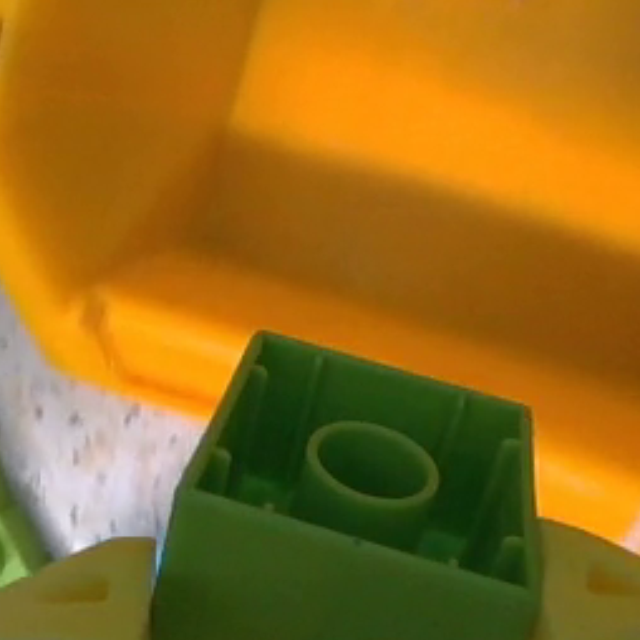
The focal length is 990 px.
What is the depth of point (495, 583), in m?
0.07
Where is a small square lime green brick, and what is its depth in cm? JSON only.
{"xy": [346, 578], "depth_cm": 7.1}
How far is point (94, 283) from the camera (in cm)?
16.3
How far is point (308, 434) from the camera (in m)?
0.09
